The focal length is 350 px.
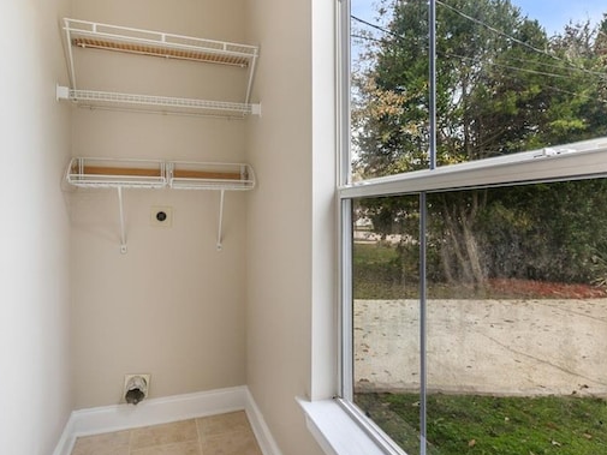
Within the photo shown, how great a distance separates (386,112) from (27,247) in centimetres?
134

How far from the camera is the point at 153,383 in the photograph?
2022 mm

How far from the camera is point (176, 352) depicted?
2.07m

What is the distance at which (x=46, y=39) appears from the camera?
4.70 ft

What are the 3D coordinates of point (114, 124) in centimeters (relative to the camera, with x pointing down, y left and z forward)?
(-58, 106, 190)

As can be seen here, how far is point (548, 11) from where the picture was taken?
667 mm

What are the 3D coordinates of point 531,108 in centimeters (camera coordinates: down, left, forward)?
(-23, -43, 69)

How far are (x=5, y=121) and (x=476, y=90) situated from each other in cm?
136

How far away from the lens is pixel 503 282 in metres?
0.75

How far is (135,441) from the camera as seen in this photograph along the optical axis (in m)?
1.85

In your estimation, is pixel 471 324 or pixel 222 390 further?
pixel 222 390

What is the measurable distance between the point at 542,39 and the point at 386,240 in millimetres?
607

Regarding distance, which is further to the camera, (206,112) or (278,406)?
(206,112)

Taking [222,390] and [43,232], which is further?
[222,390]

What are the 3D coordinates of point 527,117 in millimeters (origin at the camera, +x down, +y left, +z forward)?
(-213, -425, 700)

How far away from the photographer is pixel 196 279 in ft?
6.92

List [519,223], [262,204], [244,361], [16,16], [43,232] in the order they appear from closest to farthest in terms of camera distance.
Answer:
1. [519,223]
2. [16,16]
3. [43,232]
4. [262,204]
5. [244,361]

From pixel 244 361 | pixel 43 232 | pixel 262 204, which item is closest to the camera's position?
pixel 43 232

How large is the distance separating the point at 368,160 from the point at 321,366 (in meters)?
0.75

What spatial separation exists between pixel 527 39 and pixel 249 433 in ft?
6.80

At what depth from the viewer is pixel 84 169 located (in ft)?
6.05

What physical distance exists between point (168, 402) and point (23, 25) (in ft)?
6.38

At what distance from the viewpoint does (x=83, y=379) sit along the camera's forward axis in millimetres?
1900
